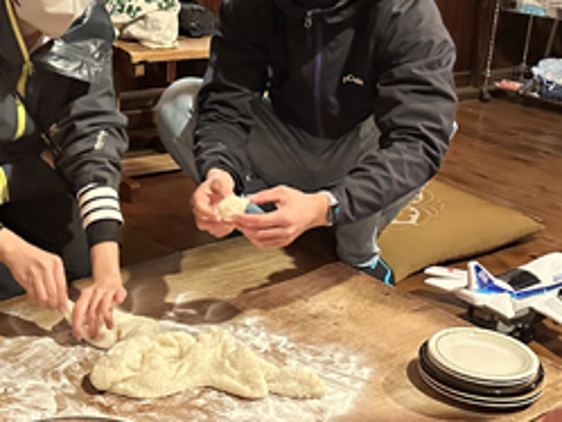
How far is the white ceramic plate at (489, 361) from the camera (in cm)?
168.1
